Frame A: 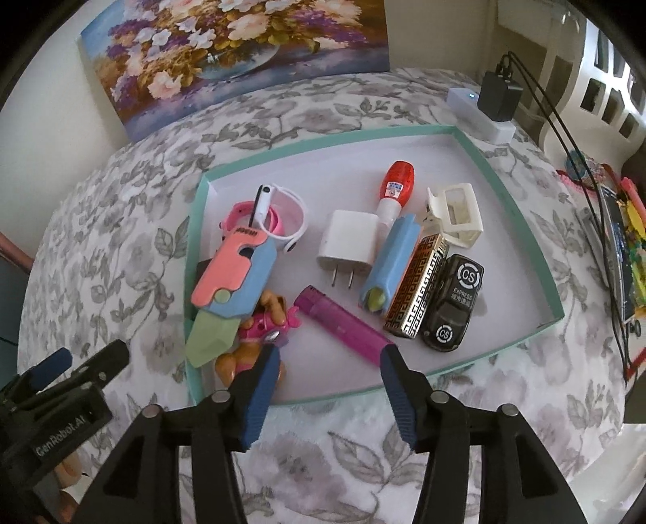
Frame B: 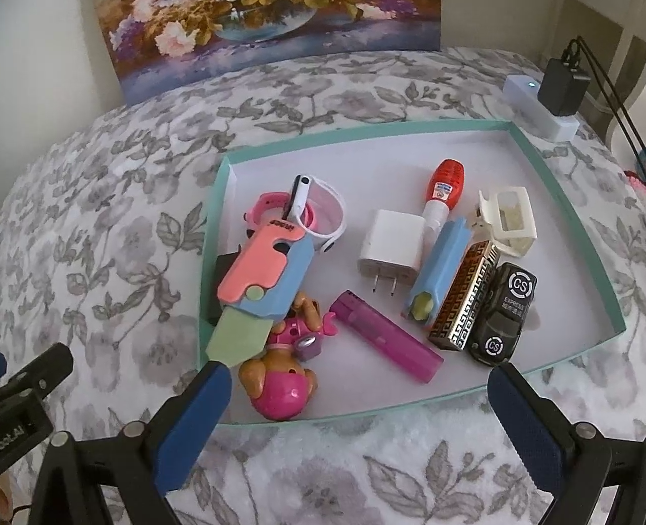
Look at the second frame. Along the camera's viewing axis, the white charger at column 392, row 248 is 7.8 inches out.
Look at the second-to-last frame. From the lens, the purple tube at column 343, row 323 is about 6.7 inches away.
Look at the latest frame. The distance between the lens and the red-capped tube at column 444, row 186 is 8.9 inches.
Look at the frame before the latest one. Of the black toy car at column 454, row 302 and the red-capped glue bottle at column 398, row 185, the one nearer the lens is the black toy car.
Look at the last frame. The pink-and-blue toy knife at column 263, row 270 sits 7.1 inches from the camera.
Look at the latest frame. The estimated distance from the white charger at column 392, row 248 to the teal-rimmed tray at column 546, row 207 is 6.4 inches.
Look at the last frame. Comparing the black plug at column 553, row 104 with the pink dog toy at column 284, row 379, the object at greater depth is the black plug.
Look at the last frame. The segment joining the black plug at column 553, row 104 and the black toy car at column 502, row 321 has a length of 11.3 inches.
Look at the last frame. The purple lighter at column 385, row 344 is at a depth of 7.3 inches.
